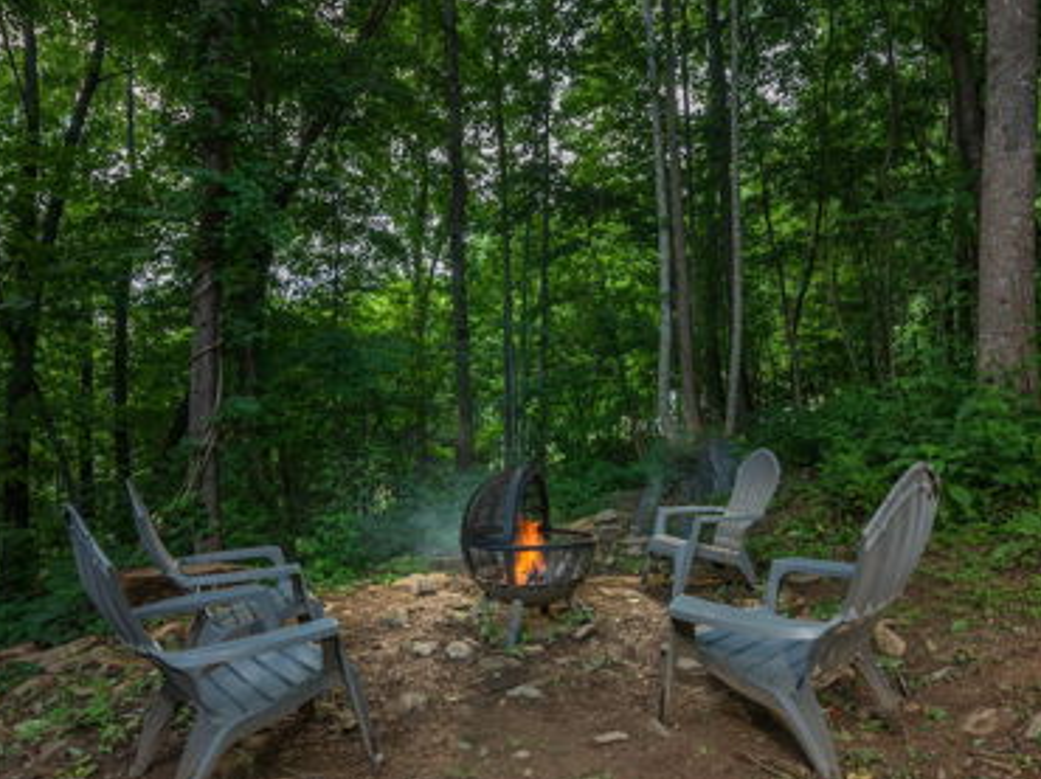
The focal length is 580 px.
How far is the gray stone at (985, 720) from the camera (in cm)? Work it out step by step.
Endpoints: (961, 727), (1010, 717)
Real span ≈ 18.2 cm
Span in the image = √((1010 − 961)² + (727 − 717)²) = 50 px
Depth = focal length × real span ÷ span in the image = 580 × 18.2 ÷ 50 = 211.1 cm
